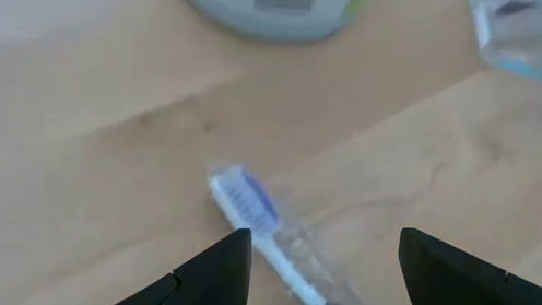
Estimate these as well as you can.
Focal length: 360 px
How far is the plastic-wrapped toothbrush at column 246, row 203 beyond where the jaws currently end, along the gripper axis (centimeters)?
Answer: Roughly 2.4 centimeters
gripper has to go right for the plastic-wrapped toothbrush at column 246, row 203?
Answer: No
